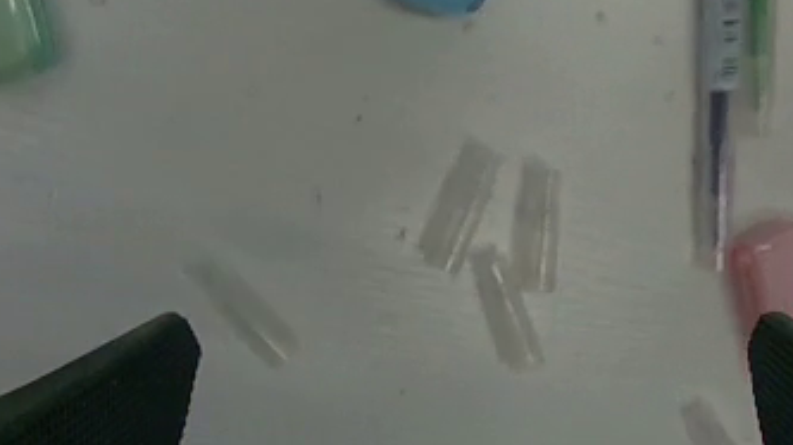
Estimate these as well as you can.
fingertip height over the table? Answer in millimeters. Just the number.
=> 99
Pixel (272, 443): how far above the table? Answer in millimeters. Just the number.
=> 0
